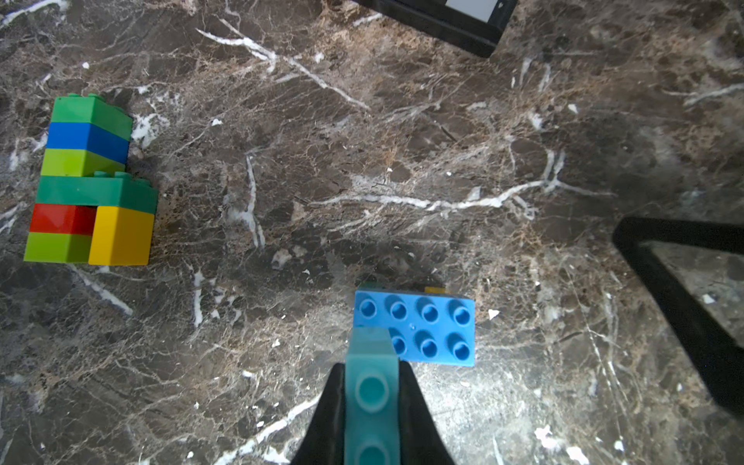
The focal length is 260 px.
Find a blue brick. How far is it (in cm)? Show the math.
Location: (430, 322)
Endpoints: (354, 321), (474, 332)
Size in pixels = sqrt((474 - 354)^2 + (332 - 321)^2) = 121 px
Actual size ≈ 6.3 cm
Depth = focal length * actual size / size in pixels = 260 * 6.3 / 121 = 13.5 cm
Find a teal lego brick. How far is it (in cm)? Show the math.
Location: (370, 383)
Endpoints: (345, 396), (398, 396)
Size in pixels = 398 - 345 = 53 px
Actual size ≈ 1.5 cm
Depth = focal length * actual size / size in pixels = 260 * 1.5 / 53 = 7.4 cm
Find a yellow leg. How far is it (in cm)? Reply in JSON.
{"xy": [122, 229], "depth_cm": 18.6}
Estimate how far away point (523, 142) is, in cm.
20.5
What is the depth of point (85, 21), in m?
0.24
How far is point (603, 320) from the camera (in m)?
0.19
